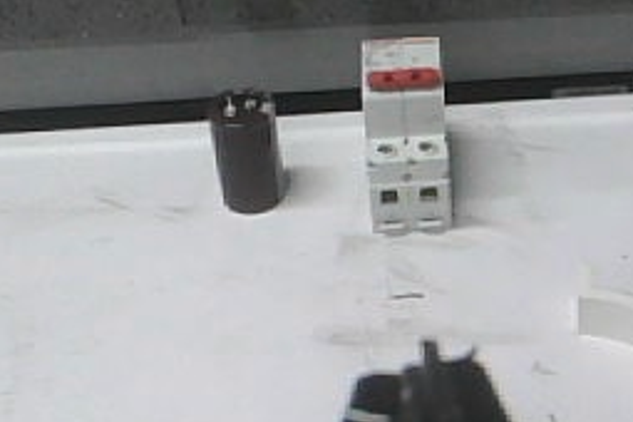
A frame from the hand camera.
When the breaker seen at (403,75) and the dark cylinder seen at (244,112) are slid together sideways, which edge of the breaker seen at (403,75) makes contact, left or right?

left

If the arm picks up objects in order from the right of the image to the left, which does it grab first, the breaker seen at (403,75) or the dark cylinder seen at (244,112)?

the breaker

